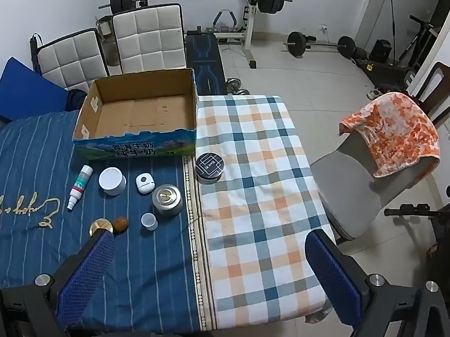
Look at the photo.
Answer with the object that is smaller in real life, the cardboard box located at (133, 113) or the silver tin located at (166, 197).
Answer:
The silver tin
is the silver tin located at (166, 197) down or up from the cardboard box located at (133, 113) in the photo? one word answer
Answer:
Down
